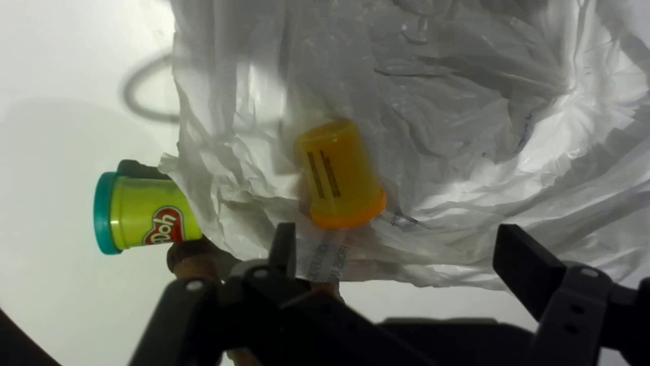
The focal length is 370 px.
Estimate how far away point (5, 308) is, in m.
0.287
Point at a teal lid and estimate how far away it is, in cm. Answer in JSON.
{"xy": [107, 179], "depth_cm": 21.3}
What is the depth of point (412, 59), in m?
0.225
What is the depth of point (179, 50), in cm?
19.8
